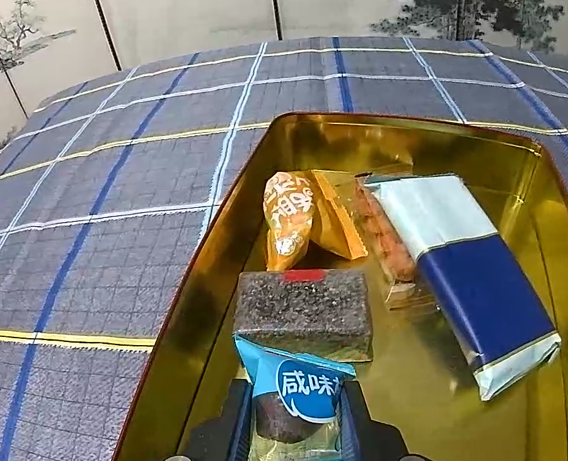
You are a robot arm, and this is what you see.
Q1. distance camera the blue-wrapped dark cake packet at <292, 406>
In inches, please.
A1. approximately 3.9 inches

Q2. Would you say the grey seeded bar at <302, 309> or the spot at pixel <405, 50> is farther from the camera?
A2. the spot at pixel <405, 50>

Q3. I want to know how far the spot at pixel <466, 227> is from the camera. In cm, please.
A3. approximately 18.1 centimeters

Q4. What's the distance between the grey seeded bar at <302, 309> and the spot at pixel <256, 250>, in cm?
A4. approximately 5.8 centimeters

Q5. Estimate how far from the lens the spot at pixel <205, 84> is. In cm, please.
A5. approximately 44.3 centimeters

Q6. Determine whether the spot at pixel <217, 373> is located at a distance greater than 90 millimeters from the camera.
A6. yes

